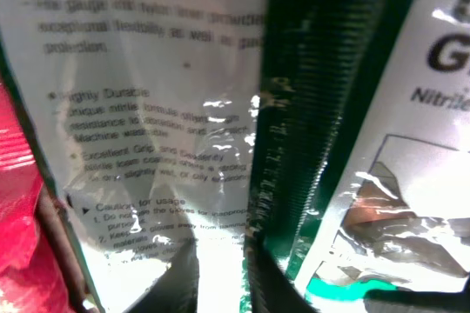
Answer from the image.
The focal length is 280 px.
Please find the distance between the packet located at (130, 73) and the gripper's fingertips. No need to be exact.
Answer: ~0.06 meters
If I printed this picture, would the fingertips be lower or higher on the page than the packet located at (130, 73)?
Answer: lower
